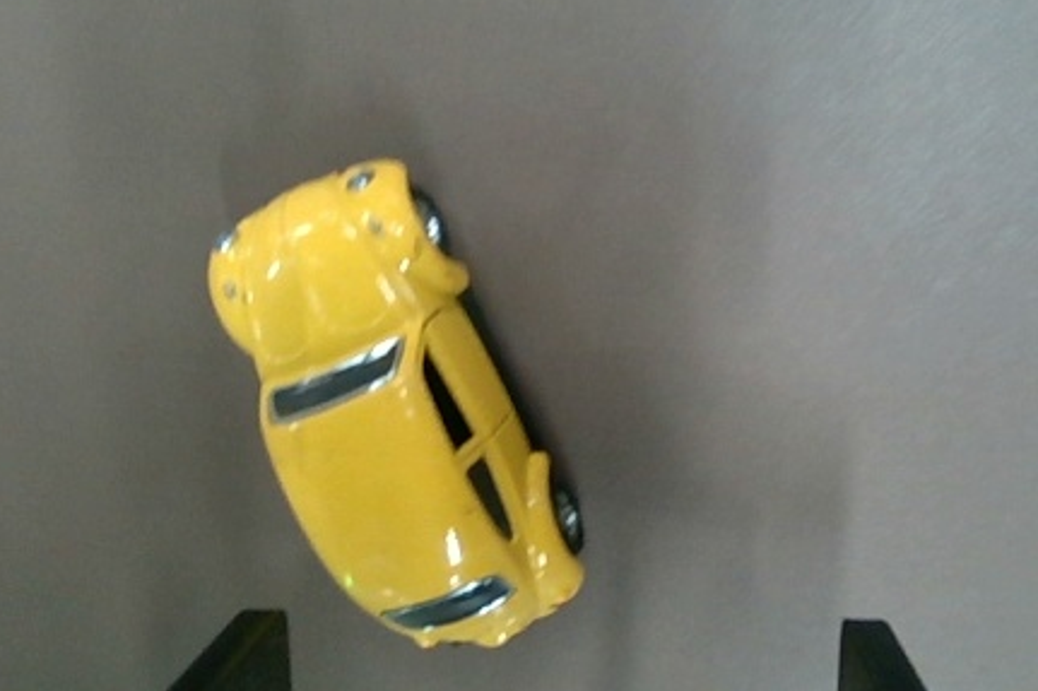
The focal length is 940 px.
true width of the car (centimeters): 4.7
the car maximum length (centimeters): 10.4
